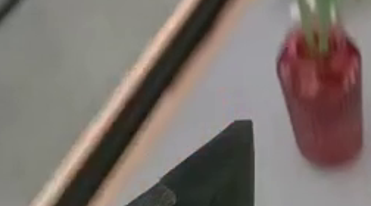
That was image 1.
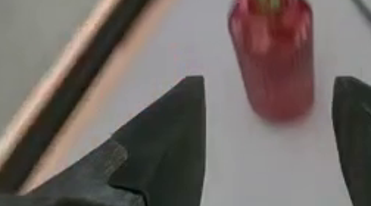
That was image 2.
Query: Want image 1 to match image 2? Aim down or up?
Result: Down.
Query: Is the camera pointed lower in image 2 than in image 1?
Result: Yes.
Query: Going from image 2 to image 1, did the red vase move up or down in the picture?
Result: Down.
